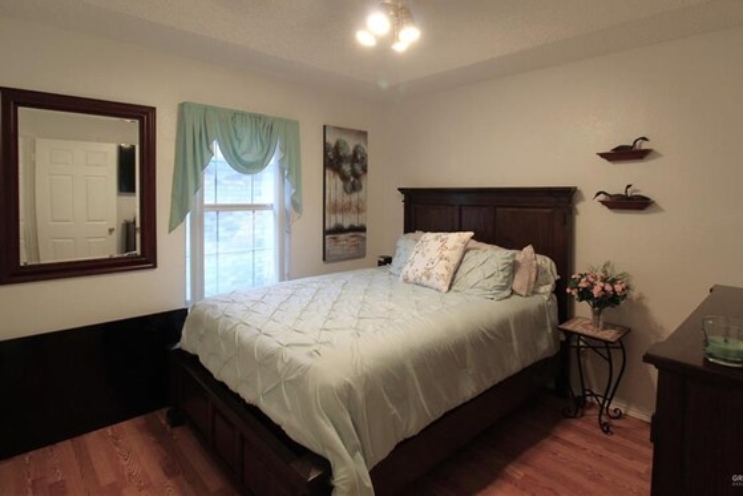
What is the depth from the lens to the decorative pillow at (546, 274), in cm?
288.9
